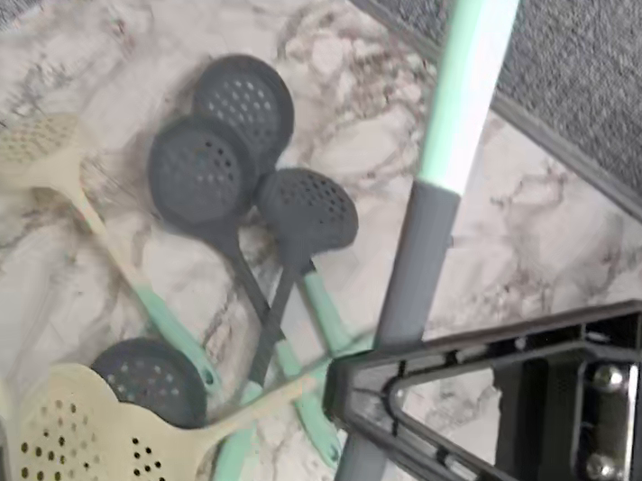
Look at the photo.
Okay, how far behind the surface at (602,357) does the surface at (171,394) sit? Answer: About 30 cm.
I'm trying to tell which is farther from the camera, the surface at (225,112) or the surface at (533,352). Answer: The more distant is the surface at (225,112).
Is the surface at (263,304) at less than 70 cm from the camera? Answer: yep
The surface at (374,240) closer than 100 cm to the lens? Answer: yep
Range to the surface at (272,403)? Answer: I'd estimate 48 cm.
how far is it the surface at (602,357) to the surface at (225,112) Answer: Estimated: 49 cm.
